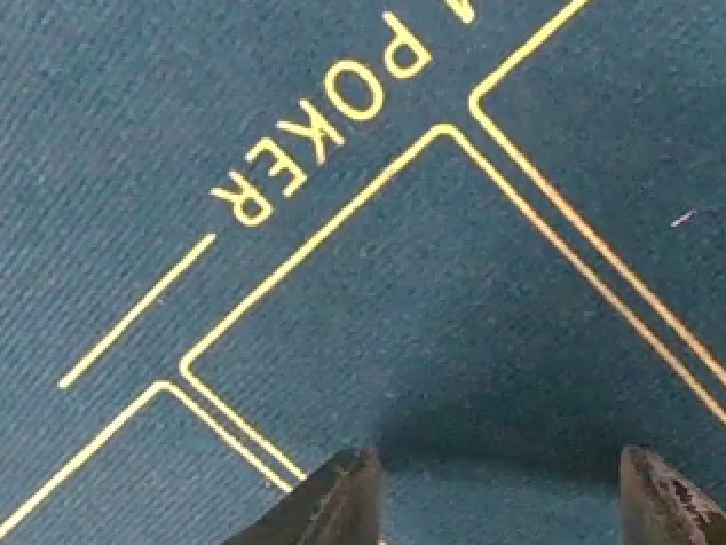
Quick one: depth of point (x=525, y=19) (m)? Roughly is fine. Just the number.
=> 0.12
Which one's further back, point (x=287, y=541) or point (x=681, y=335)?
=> point (x=681, y=335)
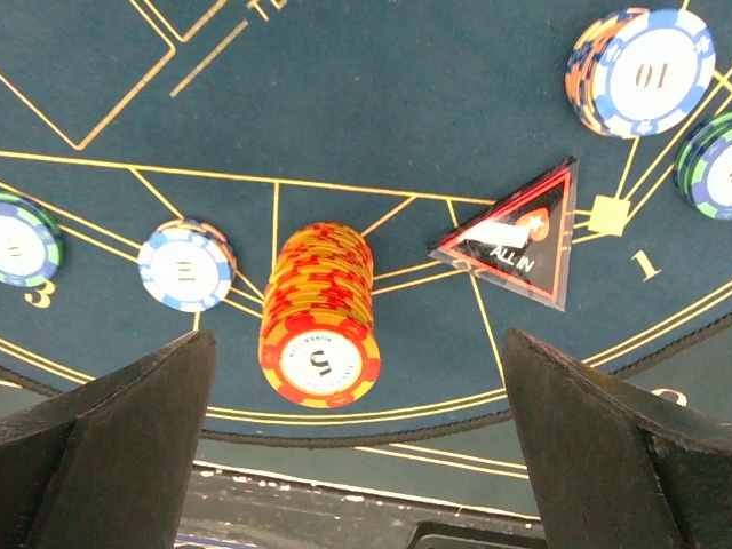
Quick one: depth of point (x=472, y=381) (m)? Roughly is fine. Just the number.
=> 0.26
